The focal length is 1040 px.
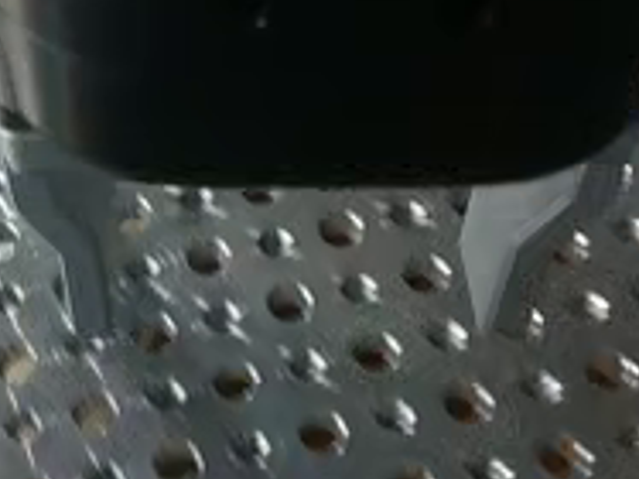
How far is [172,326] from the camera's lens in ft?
0.681

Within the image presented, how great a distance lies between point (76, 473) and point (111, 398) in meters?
0.016

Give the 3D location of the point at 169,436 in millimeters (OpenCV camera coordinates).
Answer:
(-29, 38, 198)

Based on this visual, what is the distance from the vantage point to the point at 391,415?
203 millimetres

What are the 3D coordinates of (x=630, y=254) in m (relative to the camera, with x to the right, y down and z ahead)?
(0.062, 0.003, 0.217)

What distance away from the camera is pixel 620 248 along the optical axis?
0.218 metres

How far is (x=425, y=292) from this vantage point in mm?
213

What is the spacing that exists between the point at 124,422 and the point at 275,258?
4.6 centimetres

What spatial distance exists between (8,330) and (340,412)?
0.069 meters

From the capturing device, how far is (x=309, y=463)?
0.644 feet

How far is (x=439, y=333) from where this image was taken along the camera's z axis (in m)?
0.211

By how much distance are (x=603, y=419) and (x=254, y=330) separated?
0.068m

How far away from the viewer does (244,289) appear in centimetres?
21.2

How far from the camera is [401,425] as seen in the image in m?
0.202

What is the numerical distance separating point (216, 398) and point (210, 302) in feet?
0.067

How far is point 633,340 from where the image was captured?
8.25 inches

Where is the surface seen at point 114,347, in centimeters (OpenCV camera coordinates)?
(-4.1, 2.2, 20.5)

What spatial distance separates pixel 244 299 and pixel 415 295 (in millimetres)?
34
